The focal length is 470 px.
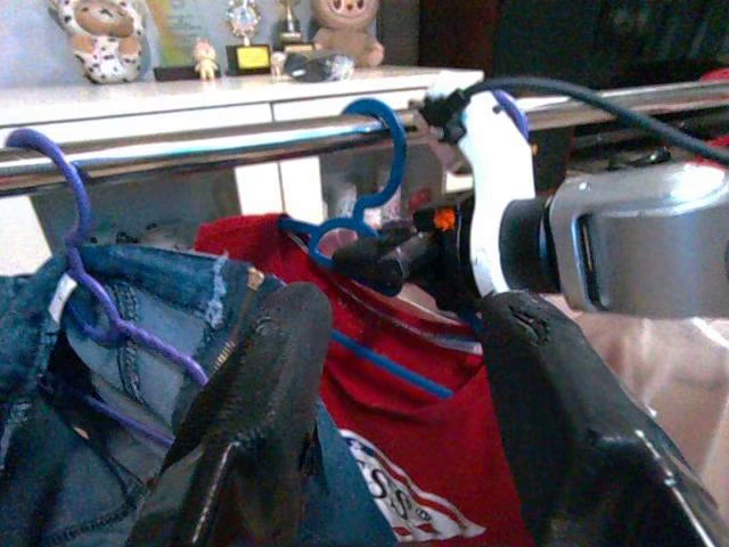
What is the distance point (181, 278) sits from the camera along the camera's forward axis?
196mm

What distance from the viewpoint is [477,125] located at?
20.3cm

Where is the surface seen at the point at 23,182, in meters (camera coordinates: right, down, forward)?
(-0.123, -0.032, 0.162)

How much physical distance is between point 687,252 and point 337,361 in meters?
0.184

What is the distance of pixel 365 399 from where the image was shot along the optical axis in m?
0.266

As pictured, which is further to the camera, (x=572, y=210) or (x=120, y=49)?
(x=120, y=49)

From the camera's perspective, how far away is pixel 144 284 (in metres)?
0.196

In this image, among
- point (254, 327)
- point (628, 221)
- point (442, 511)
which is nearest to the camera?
point (254, 327)

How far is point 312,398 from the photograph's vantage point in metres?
0.077

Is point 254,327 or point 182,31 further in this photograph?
point 182,31

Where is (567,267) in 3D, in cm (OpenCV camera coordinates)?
(7.8, -0.2, 18.1)

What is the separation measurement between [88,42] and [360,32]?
1.731ft

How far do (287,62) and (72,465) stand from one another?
0.662 metres

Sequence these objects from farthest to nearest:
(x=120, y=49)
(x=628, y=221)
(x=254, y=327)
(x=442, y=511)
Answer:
(x=120, y=49)
(x=442, y=511)
(x=628, y=221)
(x=254, y=327)

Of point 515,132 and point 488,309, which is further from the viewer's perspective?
point 515,132

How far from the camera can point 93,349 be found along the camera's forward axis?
0.196 meters

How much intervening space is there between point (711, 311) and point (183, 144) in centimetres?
20.9

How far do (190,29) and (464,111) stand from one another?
97.7 centimetres

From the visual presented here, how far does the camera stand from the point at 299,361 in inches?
2.82

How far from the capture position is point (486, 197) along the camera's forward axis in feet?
0.668

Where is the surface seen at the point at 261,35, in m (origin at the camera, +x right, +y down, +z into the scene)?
(-0.239, -0.524, 1.016)

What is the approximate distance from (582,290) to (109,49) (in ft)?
3.274

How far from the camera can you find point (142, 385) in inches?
7.65
